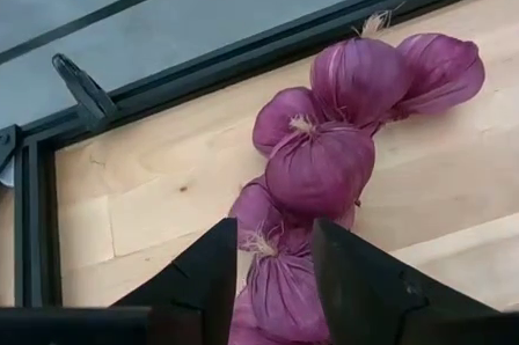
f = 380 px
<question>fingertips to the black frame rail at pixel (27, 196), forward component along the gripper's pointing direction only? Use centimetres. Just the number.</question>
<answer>15.3</answer>
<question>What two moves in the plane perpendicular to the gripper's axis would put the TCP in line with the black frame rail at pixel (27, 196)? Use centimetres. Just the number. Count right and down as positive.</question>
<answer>[-16.5, 5.1]</answer>
